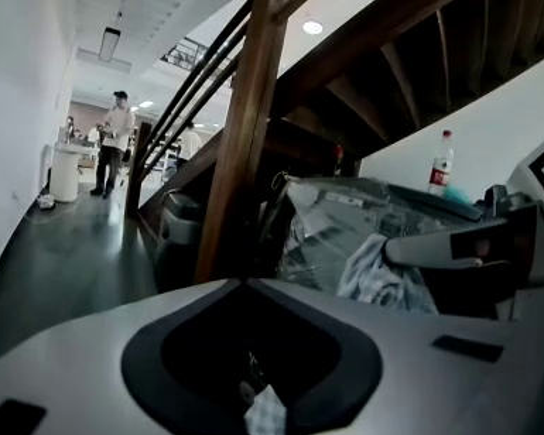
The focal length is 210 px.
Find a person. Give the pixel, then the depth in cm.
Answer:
(117, 137), 258.8 cm

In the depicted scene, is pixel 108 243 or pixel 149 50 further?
pixel 149 50

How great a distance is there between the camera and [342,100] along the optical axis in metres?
0.942

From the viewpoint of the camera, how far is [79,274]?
1187 mm

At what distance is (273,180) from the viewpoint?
142.8cm

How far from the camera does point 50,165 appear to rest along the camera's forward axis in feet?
7.295

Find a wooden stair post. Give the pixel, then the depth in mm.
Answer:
(245, 130), 888 mm

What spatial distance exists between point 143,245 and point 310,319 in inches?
89.79

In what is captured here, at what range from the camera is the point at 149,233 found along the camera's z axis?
208.4 cm

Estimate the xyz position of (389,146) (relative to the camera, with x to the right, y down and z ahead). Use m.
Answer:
(1.022, -0.573, 1.685)

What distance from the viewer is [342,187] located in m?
0.632

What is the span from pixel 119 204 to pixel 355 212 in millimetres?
3312

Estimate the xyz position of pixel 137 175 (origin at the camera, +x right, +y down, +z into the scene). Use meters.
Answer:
(-1.642, -0.471, 2.267)

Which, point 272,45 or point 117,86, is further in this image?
point 117,86

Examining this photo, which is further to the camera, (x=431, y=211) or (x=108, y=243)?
(x=108, y=243)

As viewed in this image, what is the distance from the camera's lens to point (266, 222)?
2.793 ft

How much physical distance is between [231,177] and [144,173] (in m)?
1.675

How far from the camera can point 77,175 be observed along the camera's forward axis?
214.4 centimetres

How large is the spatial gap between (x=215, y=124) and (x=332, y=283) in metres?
4.521
